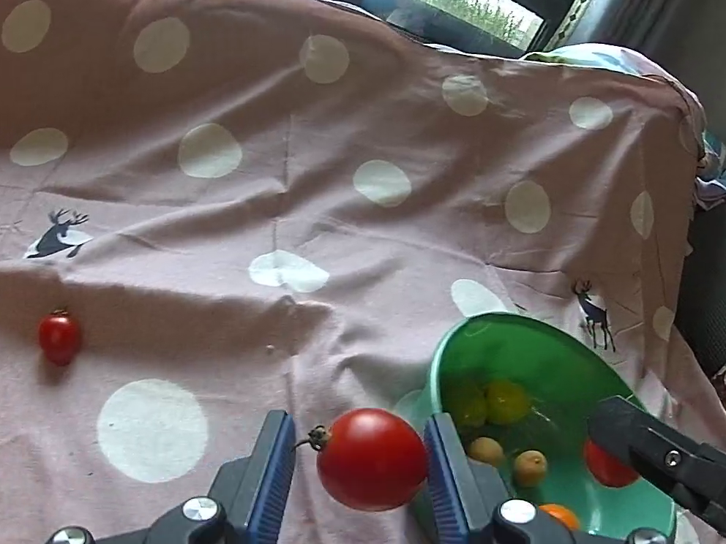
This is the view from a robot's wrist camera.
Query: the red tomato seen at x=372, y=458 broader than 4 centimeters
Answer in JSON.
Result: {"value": false}
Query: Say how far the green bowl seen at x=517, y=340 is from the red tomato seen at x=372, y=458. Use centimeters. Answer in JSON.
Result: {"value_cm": 25.4}
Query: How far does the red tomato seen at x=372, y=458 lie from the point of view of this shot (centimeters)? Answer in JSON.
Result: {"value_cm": 10.4}
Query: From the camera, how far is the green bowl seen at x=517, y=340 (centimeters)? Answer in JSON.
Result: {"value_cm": 33.1}
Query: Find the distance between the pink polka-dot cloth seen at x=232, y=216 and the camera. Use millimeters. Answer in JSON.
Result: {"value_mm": 381}
